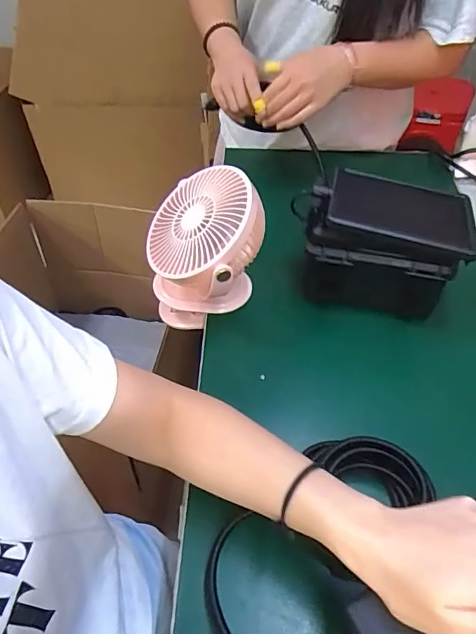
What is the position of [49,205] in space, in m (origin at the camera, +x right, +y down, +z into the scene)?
(-0.479, -0.283, 1.202)

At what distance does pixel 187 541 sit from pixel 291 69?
24.30 inches

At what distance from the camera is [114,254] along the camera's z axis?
4.155 ft

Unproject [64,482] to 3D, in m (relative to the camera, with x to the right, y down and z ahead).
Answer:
(-0.137, 0.131, 0.373)

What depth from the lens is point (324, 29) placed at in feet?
2.358

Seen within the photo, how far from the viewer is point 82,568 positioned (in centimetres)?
41.4

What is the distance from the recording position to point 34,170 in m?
1.621

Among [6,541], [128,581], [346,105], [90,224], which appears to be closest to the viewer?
[6,541]

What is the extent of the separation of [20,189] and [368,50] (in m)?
1.357

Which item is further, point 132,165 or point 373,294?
point 132,165

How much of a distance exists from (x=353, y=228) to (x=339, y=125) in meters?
0.379

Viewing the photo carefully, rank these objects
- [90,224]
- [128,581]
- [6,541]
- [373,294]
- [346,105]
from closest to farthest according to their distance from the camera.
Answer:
[6,541]
[128,581]
[373,294]
[346,105]
[90,224]

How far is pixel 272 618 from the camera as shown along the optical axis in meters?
0.388

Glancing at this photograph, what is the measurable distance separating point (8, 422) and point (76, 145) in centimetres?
150.1

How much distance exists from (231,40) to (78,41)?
106.1 centimetres

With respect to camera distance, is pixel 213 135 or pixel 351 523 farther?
pixel 213 135

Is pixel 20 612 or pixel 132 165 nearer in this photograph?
pixel 20 612

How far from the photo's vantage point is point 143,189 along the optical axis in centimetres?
164.3

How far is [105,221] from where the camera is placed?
3.980ft

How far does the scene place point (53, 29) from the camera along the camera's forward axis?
5.054 feet

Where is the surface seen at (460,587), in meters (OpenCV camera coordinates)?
(0.125, 0.153, 0.267)

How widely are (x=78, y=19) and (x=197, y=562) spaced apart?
5.376 feet

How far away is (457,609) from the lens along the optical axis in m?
0.262
